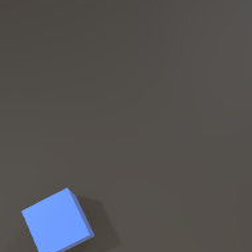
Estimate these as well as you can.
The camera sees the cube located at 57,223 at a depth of 26.3 cm.
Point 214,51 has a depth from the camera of 38.0 cm.
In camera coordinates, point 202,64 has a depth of 37.4 cm.
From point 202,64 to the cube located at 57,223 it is 23.8 cm.
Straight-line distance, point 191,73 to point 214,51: 3.8 cm.
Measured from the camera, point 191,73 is 37.0 cm away.
